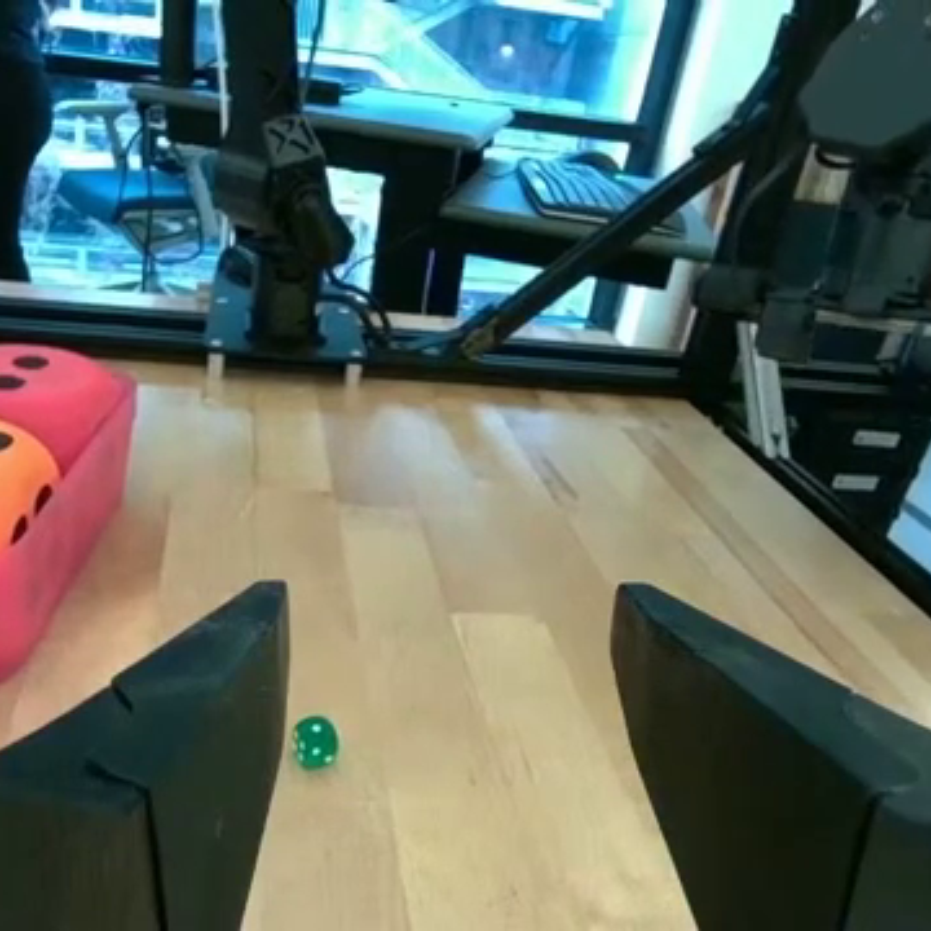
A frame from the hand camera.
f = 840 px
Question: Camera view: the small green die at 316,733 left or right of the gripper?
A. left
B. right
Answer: A. left

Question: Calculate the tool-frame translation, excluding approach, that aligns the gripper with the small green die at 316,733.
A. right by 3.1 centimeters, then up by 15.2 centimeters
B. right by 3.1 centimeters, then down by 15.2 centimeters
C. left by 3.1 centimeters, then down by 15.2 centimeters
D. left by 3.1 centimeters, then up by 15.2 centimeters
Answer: C. left by 3.1 centimeters, then down by 15.2 centimeters

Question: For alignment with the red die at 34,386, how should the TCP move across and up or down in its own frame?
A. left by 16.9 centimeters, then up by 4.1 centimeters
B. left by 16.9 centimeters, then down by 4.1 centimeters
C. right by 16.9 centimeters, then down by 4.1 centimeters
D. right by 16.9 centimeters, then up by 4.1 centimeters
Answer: B. left by 16.9 centimeters, then down by 4.1 centimeters

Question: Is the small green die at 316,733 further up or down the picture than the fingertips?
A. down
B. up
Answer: A. down

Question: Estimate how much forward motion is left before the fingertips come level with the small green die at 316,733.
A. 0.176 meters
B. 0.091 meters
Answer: A. 0.176 meters

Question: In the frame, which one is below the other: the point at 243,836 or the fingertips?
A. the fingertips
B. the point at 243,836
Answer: B. the point at 243,836

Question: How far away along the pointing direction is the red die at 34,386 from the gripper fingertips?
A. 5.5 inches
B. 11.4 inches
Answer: B. 11.4 inches

